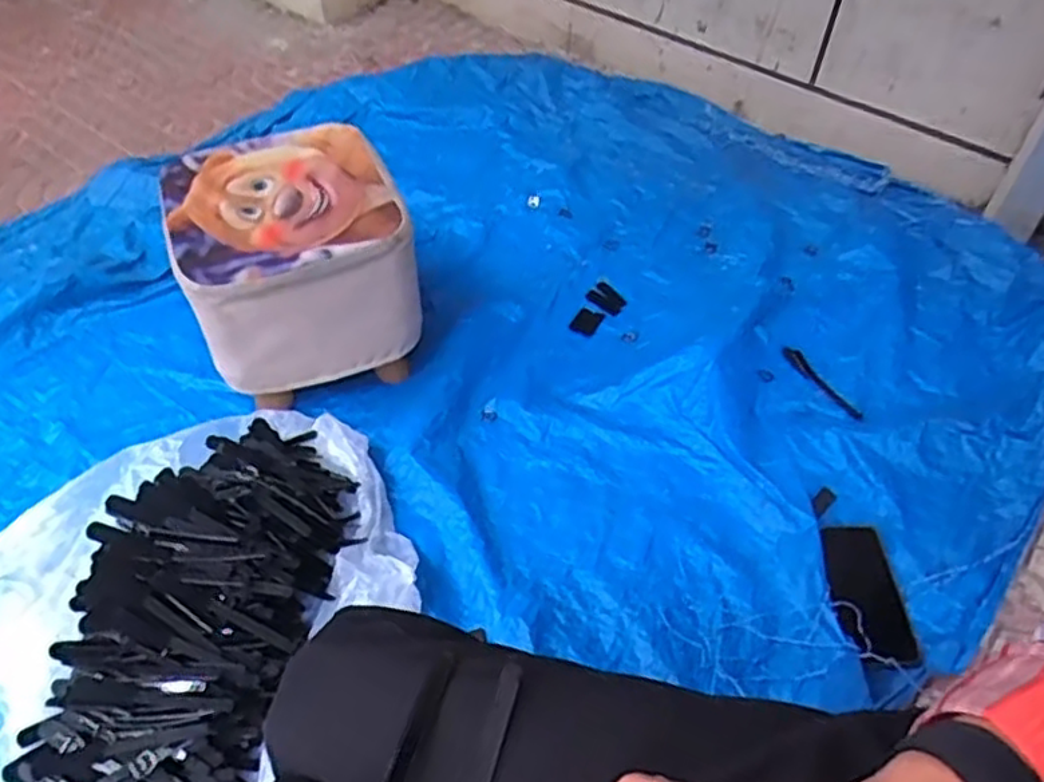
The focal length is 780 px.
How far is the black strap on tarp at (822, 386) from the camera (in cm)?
104.4
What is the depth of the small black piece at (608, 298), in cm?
114.5
